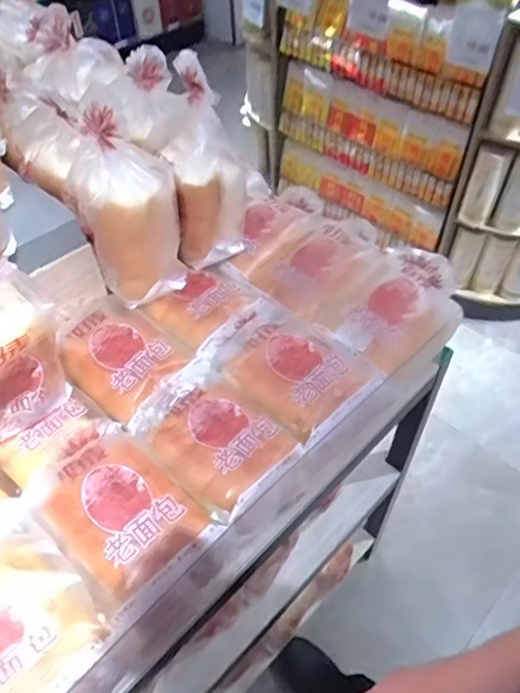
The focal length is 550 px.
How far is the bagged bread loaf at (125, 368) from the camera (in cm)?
74.6
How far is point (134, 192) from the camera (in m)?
0.673
